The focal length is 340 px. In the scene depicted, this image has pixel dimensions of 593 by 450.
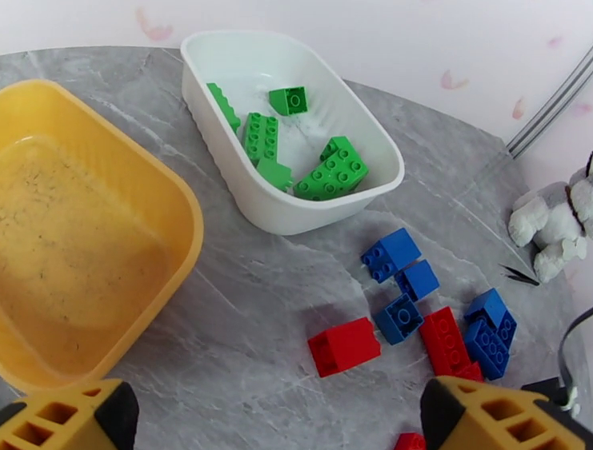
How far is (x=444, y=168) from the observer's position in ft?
1.50

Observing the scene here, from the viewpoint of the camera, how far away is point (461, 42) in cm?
43.1

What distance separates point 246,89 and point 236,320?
0.27 metres

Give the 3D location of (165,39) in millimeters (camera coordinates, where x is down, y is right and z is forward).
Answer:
(-247, -169, 366)

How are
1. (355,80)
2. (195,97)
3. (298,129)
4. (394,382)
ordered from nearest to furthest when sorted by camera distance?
(394,382)
(195,97)
(298,129)
(355,80)

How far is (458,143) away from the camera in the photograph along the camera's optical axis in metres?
0.53

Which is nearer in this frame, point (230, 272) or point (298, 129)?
point (230, 272)

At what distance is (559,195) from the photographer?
0.39 metres

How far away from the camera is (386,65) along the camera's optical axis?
0.47 m

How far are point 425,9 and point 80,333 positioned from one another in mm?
547

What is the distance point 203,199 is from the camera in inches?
10.94

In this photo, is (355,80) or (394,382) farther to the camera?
(355,80)

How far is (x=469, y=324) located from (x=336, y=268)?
0.17m

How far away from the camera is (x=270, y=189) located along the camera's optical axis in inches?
8.81

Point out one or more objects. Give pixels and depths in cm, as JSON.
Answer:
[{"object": "white dish", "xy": [291, 213], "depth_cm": 24.3}]

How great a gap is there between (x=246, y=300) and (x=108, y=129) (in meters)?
0.16

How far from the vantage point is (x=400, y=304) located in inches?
10.98

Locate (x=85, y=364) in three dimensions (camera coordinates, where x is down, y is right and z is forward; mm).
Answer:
(90, -138, 172)
